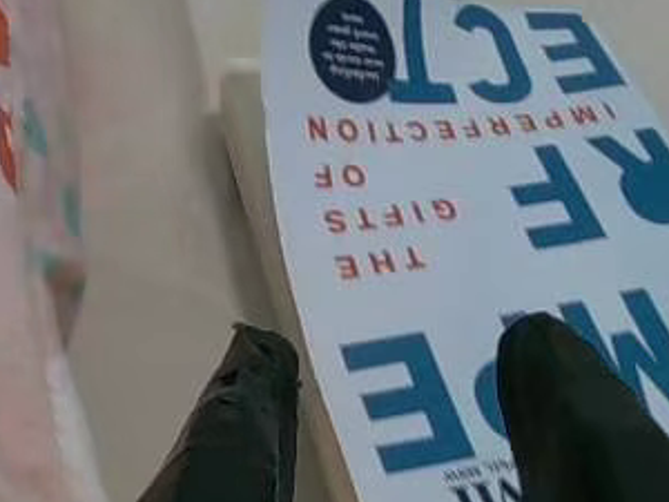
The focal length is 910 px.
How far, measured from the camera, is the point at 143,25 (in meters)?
0.362

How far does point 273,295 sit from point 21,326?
106 mm

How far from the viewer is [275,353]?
0.337ft

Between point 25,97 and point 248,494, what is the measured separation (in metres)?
0.179

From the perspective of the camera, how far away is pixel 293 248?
0.835 feet

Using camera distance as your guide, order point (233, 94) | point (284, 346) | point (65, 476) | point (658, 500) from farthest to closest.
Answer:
point (233, 94)
point (65, 476)
point (284, 346)
point (658, 500)

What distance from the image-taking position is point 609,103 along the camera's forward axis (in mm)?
308

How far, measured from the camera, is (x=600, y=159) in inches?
11.47

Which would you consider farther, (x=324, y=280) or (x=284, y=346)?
(x=324, y=280)

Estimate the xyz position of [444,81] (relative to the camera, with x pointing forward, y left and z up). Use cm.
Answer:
(29.8, -3.5, 5.5)

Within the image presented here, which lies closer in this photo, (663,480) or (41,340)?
(663,480)

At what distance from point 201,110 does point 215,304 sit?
8.5 centimetres

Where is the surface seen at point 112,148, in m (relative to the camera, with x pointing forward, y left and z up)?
(0.322, 0.079, 0.036)

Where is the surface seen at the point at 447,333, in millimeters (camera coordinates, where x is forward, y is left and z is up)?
(244, -30, -22)

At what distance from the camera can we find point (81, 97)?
0.339 meters

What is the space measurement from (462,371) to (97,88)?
18.5 centimetres

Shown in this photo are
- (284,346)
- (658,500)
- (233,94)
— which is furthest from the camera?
(233,94)

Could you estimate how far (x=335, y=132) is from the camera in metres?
0.273

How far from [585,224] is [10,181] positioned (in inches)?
6.46

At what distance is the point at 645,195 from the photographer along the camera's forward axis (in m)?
0.283

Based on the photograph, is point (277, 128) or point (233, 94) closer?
point (277, 128)

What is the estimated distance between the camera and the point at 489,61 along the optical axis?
309mm
